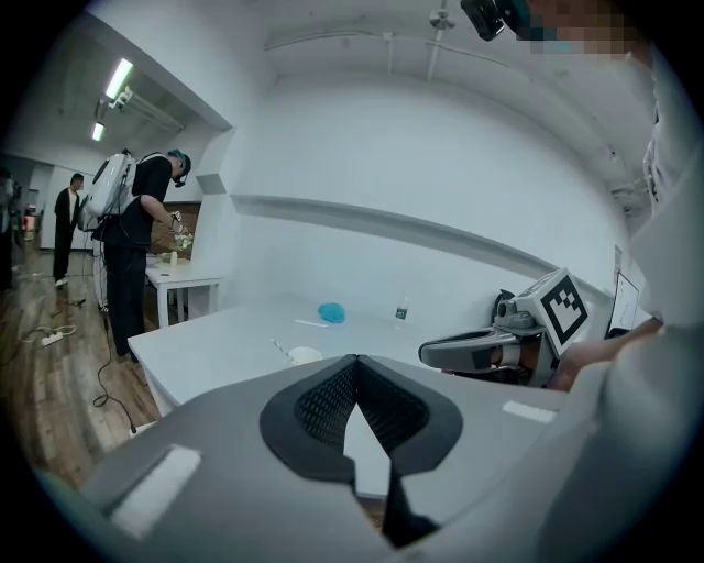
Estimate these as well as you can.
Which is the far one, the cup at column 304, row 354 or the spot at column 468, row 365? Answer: the cup at column 304, row 354
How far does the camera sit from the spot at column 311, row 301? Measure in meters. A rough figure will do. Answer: 1.14m
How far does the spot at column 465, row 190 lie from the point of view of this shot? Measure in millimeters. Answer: 983mm
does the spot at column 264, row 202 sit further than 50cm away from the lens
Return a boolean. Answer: true
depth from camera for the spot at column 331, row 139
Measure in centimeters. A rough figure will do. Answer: 106cm
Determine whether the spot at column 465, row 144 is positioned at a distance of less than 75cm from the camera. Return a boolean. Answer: false
